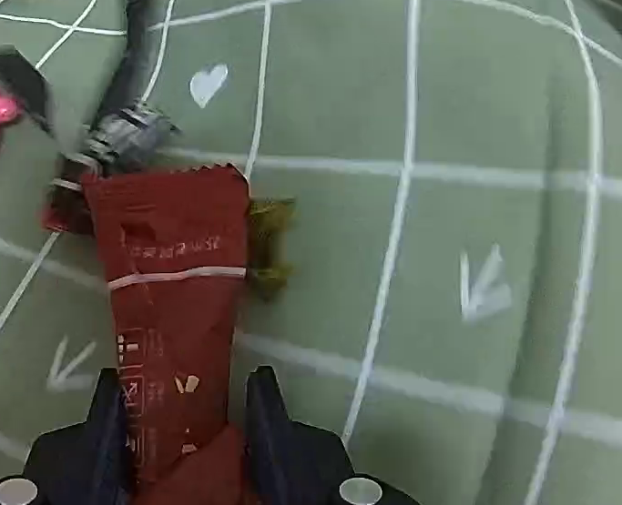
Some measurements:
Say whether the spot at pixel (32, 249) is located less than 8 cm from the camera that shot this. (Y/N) N.
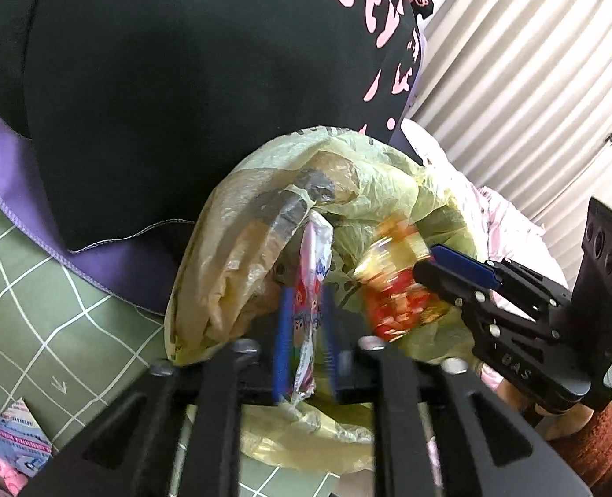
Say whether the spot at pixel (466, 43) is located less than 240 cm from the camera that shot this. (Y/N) Y.
